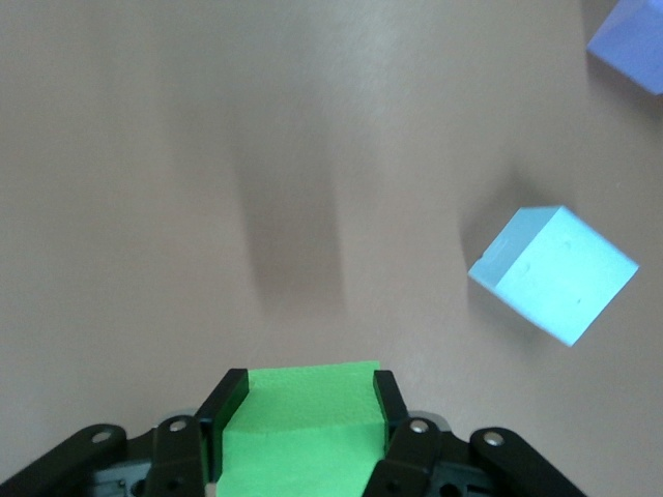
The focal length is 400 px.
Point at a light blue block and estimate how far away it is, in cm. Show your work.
Pixel: (551, 268)
Edge pixels: (503, 230), (602, 309)
Apparent span = sqrt((602 - 503)^2 + (309 - 230)^2) = 127 px
Actual span ≈ 7.9 cm
Distance = focal length * actual span / apparent span = 400 * 7.9 / 127 = 24.9 cm
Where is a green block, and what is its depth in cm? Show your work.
Pixel: (305, 435)
Edge pixels: (225, 429), (383, 429)
Apparent span = 383 - 225 = 158 px
Actual span ≈ 5.1 cm
Distance = focal length * actual span / apparent span = 400 * 5.1 / 158 = 12.9 cm
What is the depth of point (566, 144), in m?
0.287
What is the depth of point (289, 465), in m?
0.127
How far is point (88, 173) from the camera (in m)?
0.308
